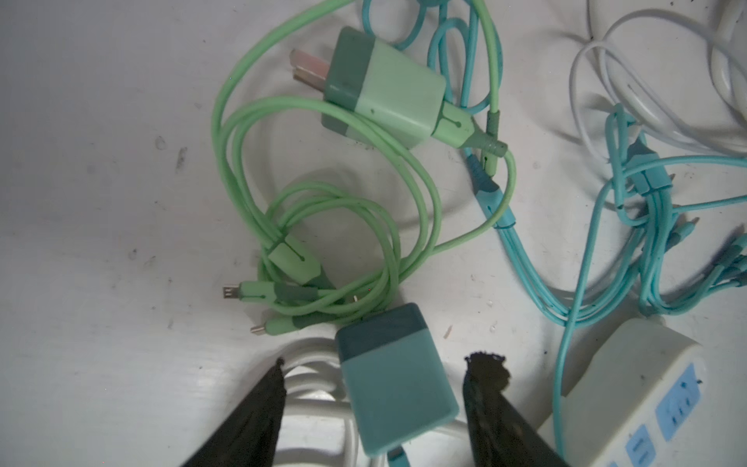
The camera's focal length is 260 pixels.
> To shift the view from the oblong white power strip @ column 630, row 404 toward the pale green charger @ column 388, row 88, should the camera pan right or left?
left
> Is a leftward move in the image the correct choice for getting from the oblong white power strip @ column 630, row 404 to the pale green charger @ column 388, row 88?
yes
